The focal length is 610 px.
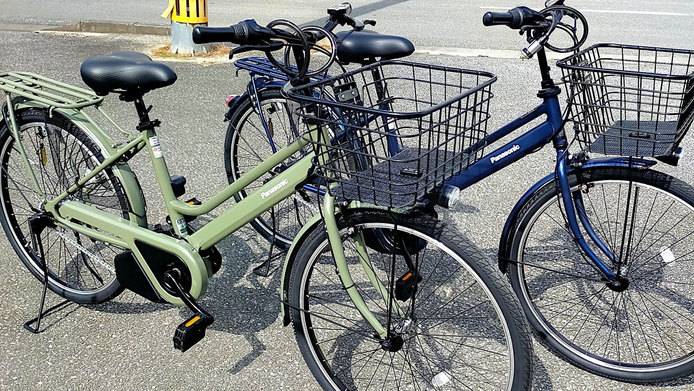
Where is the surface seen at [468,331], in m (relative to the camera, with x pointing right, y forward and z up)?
(0.59, 2.92, -0.66)

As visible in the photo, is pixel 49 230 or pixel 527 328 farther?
pixel 49 230

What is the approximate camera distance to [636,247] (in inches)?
119

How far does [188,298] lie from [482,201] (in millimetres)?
2305

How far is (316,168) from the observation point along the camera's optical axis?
7.00 feet

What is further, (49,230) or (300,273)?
(49,230)

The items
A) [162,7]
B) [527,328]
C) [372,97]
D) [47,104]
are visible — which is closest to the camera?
[527,328]

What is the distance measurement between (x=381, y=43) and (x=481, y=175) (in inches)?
32.2

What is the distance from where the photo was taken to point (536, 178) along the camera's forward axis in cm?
453

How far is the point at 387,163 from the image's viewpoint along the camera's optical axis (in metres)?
2.22

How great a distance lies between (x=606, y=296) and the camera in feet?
10.2

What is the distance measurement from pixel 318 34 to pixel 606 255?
155 cm

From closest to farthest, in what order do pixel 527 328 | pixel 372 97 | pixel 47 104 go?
pixel 527 328, pixel 47 104, pixel 372 97

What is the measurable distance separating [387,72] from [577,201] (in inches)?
136

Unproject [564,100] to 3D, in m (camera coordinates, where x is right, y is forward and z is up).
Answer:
(2.09, 5.84, 0.91)

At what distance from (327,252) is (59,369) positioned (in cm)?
134

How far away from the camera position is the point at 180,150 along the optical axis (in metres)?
4.93

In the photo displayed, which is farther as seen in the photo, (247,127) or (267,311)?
(247,127)

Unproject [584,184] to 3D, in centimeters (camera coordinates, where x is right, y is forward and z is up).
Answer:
(97, 248, 5)

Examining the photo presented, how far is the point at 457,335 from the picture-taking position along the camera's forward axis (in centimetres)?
282

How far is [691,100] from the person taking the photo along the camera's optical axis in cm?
212

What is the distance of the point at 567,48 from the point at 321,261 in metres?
1.58

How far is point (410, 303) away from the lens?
2.37 m
